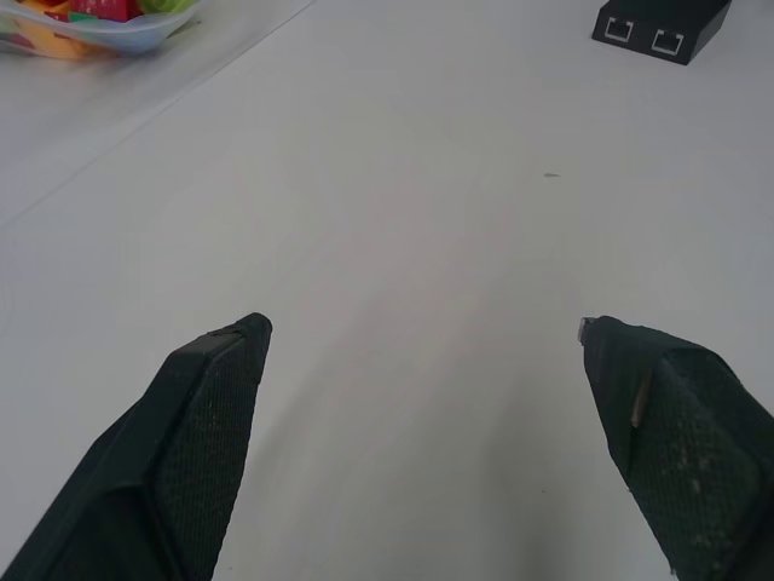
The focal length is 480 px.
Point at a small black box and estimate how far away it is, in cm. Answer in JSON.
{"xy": [662, 29], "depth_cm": 27.3}
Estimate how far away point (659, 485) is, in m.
0.072
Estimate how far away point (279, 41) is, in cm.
32.6
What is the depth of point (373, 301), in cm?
18.4
